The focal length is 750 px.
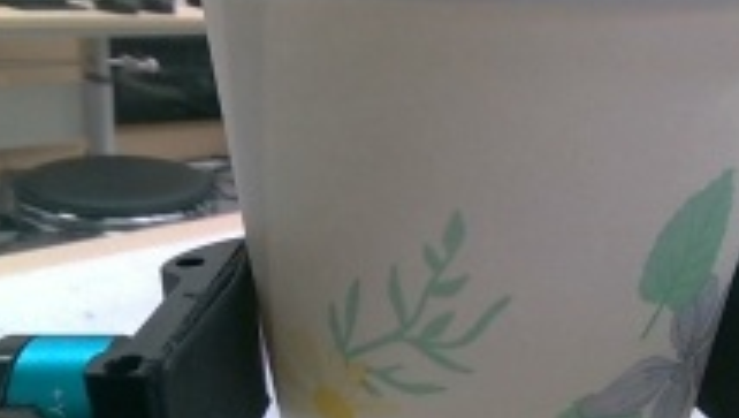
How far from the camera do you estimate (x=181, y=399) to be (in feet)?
0.244

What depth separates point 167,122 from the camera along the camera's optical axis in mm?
2740

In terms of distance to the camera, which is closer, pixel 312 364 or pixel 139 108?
pixel 312 364

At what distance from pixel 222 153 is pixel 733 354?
288.5 cm

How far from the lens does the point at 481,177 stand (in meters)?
0.065

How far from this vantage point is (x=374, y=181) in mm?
68

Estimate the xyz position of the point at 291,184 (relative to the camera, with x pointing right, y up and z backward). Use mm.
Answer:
(-7, 2, -74)

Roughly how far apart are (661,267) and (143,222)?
1140mm

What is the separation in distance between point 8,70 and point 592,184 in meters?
2.023

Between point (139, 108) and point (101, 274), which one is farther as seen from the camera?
point (139, 108)

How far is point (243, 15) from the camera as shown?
0.070m

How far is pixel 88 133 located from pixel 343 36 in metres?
2.021

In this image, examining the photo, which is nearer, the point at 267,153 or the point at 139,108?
the point at 267,153

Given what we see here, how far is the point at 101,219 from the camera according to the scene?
3.704ft

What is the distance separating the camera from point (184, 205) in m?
1.195

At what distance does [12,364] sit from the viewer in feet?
0.259

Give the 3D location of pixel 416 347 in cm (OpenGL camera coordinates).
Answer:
(0.5, -1.4, -7.3)
